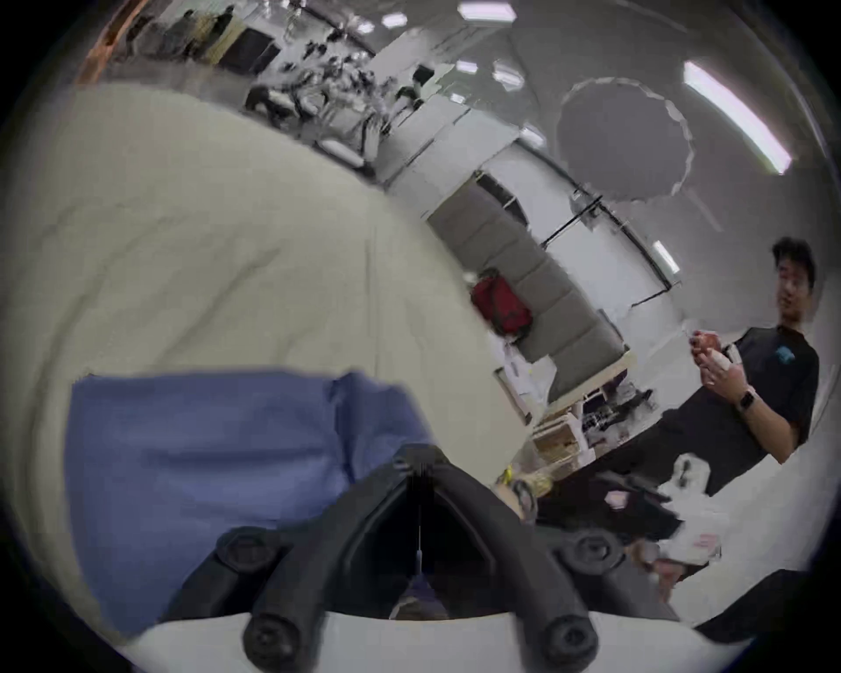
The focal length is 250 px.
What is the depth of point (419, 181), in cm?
274.3
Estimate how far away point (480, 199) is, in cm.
110.0
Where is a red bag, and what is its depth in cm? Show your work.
Location: (500, 307)
Edges: (479, 279), (524, 336)
Apparent size = sqrt((524 - 479)**2 + (336 - 279)**2) = 73 px
Actual size ~ 27.2 cm
Distance = focal length * actual size / apparent size = 250 * 27.2 / 73 = 93.2 cm
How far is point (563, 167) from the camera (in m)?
5.119
